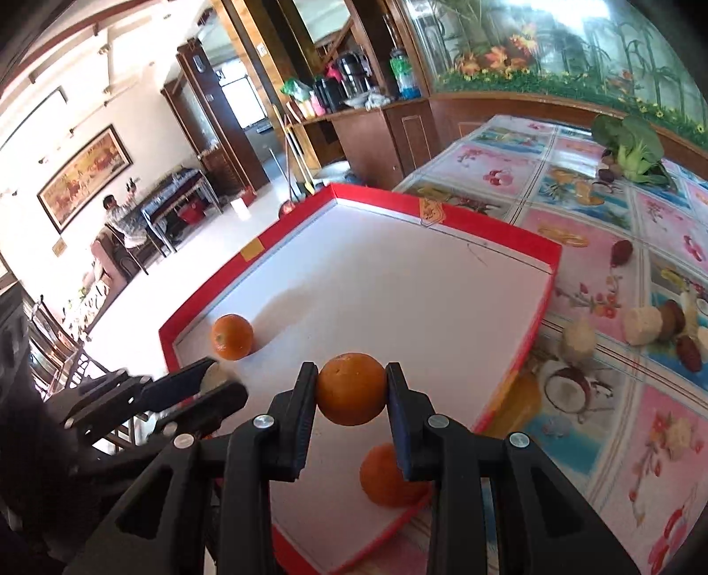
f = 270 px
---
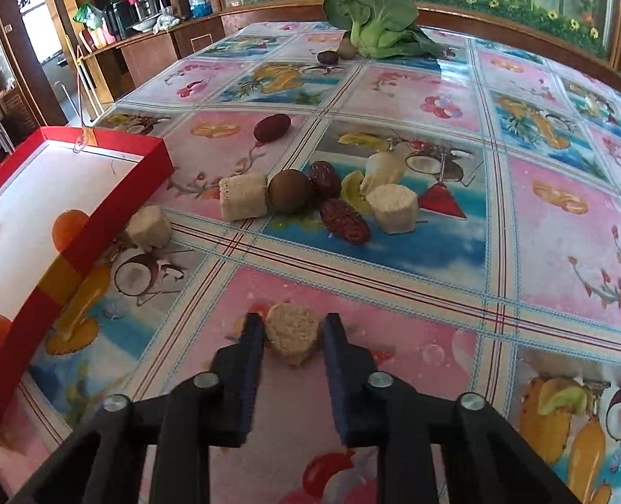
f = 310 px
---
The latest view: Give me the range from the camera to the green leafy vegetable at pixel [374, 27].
Looks like 29.2 cm.

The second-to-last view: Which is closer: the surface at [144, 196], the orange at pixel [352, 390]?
I'd say the orange at pixel [352, 390].

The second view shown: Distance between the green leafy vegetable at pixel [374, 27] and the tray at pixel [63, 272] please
The distance is about 39.6 cm.

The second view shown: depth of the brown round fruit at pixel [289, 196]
Maybe 16.1 cm.

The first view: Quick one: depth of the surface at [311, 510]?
11.5 cm or so.

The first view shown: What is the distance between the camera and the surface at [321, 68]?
Around 143.9 cm.

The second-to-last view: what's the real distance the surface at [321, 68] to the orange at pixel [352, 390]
Roughly 217.9 cm.

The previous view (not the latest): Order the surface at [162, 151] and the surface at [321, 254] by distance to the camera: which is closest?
The surface at [321, 254] is closer.

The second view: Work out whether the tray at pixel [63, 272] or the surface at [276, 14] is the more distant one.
The surface at [276, 14] sits farther back.

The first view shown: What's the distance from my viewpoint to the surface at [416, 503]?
Somewhere near 9.0 cm.

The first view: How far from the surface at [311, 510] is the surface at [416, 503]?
That's roughly 6.2 cm.

